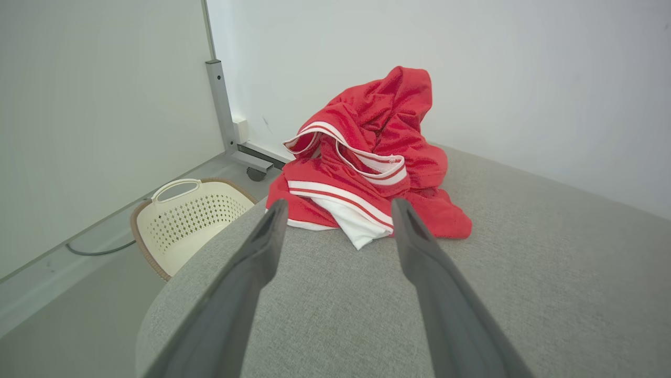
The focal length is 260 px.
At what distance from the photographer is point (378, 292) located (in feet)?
0.760

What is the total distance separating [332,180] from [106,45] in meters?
0.638

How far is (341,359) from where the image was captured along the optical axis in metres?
0.195

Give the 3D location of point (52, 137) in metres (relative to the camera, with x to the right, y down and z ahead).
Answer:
(-0.588, -0.132, 0.509)

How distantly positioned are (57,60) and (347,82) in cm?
61.5

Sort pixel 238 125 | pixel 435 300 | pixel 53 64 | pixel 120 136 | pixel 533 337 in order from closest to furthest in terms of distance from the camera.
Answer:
1. pixel 435 300
2. pixel 533 337
3. pixel 53 64
4. pixel 120 136
5. pixel 238 125

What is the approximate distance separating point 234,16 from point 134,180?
558 millimetres

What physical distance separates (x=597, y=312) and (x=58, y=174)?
919 mm

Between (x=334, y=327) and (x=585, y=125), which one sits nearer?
(x=334, y=327)

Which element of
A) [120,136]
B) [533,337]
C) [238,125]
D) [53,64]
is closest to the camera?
[533,337]

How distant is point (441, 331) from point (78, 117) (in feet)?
2.562

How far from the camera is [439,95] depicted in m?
0.582

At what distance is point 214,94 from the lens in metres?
0.803

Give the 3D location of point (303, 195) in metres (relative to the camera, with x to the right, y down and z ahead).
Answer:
(-0.035, -0.006, 0.297)

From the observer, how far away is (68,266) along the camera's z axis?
65.4 cm

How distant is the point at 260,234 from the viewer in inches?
3.50

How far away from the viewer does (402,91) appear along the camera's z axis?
0.318 metres

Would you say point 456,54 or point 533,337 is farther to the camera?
point 456,54

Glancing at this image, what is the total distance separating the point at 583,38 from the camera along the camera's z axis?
419 mm

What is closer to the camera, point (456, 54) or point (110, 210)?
point (456, 54)

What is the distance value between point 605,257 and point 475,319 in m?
0.335

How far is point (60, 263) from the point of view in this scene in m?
0.641

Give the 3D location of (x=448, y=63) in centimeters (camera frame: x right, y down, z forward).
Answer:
(24.8, -29.3, 54.2)
